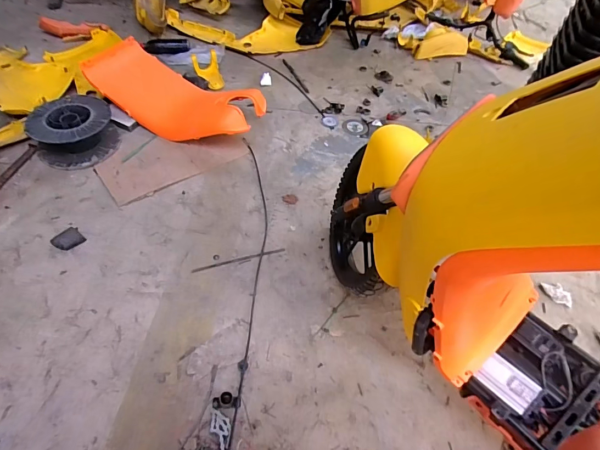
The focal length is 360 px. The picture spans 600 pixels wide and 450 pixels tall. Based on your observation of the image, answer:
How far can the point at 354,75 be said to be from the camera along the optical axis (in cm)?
185.4

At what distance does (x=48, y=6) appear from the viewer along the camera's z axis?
6.781 ft

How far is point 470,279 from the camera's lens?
18.31 inches

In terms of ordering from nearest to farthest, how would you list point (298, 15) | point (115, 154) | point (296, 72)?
point (115, 154) < point (296, 72) < point (298, 15)

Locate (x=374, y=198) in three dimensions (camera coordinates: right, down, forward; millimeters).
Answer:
(147, -53, 739)

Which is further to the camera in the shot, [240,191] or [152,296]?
[240,191]

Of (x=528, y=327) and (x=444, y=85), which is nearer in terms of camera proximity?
(x=528, y=327)

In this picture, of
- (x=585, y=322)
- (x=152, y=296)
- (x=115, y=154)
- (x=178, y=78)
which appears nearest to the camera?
(x=152, y=296)

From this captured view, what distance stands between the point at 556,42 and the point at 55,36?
2.185m

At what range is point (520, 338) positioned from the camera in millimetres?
764

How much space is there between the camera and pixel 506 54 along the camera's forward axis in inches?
86.52

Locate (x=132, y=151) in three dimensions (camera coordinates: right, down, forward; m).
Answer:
(-0.619, -0.270, 1.302)

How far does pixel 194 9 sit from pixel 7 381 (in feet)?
7.002

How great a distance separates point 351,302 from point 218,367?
39.8 centimetres

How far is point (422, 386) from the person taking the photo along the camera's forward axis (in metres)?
0.906

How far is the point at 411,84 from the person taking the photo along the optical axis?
1.869 metres

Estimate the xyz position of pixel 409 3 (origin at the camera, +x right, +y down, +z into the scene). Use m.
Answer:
(0.689, -1.406, 2.342)

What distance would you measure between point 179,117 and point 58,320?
0.863 m

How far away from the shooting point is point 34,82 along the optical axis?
4.901 ft

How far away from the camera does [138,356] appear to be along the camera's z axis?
2.791 ft

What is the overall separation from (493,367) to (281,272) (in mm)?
559

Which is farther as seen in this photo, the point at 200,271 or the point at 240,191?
the point at 240,191

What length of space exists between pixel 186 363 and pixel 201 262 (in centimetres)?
29.3
